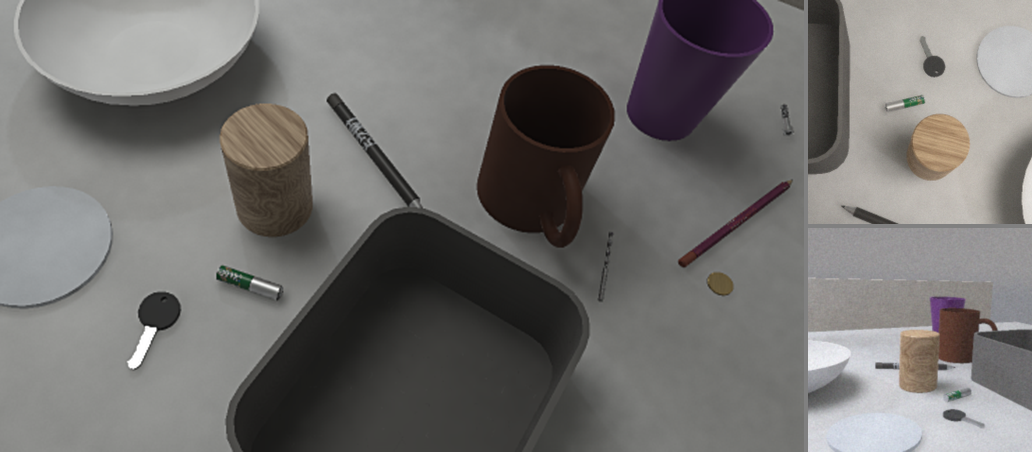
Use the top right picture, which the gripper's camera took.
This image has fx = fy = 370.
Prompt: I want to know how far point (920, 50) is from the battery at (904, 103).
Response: approximately 7.4cm

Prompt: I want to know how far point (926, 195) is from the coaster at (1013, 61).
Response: approximately 19.4cm

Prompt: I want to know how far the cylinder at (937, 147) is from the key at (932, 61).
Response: approximately 14.0cm

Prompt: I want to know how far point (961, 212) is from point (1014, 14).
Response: approximately 25.9cm

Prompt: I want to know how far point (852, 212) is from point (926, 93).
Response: approximately 15.7cm

